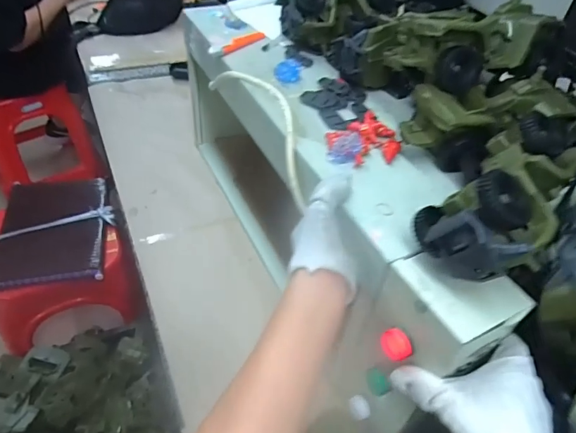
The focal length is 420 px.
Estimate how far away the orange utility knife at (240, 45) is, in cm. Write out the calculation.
Edges: (210, 54), (263, 33)
True size across the view ≈ 8.5 cm
Apparent size = √((263 - 210)² + (54 - 33)²) = 57 px
Distance = focal length · true size / apparent size = 420 · 8.5 / 57 = 62.6 cm
